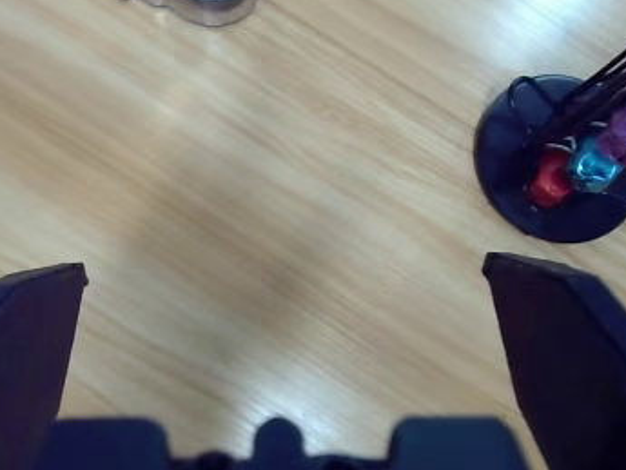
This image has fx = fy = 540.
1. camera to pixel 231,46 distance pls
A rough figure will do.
Close to 350mm.
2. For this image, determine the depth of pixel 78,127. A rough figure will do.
Somewhere near 321mm.
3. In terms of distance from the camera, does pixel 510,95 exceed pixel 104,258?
yes
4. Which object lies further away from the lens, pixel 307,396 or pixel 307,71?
Pixel 307,71, it's more distant.
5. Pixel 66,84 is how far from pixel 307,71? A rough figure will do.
Somewhere around 148mm.
